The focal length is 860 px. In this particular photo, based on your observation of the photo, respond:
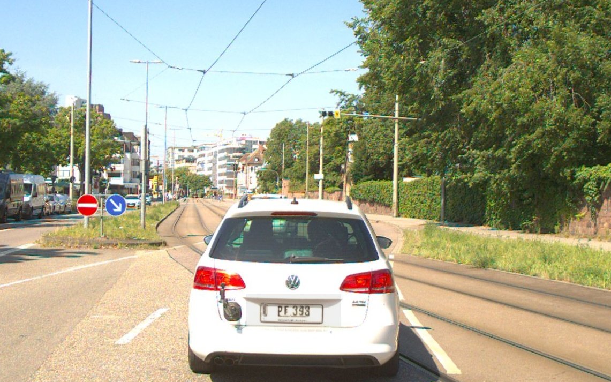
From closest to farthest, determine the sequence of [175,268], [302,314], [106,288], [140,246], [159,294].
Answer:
[302,314]
[159,294]
[106,288]
[175,268]
[140,246]

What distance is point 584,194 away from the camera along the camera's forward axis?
102ft

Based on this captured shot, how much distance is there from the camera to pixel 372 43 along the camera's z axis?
4147 centimetres

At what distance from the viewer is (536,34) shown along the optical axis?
34580 millimetres

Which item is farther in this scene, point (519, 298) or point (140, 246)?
point (140, 246)

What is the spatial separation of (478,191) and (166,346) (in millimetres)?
37160

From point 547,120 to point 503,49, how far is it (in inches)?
367

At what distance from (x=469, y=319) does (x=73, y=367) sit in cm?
522

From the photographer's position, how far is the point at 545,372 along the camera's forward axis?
7364 millimetres

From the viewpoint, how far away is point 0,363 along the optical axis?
7.46m

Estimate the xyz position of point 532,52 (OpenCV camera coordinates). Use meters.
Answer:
(8.68, -5.04, 33.58)

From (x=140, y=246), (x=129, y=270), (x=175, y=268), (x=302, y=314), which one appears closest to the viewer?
(x=302, y=314)

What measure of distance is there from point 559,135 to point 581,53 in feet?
9.70

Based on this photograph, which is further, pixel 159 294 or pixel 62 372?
pixel 159 294

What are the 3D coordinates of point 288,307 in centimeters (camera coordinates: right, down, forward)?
(-13, 79, 616)

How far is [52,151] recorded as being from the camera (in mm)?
70088

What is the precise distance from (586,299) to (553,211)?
76.5 ft

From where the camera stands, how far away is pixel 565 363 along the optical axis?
7.84 meters

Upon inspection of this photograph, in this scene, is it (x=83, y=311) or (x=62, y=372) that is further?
(x=83, y=311)

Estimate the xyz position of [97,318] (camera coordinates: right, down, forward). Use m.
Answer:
(-2.48, 1.45, 10.21)

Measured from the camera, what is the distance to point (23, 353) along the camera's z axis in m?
7.76

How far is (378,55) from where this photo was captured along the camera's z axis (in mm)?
41691

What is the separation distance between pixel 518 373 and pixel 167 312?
4945 millimetres
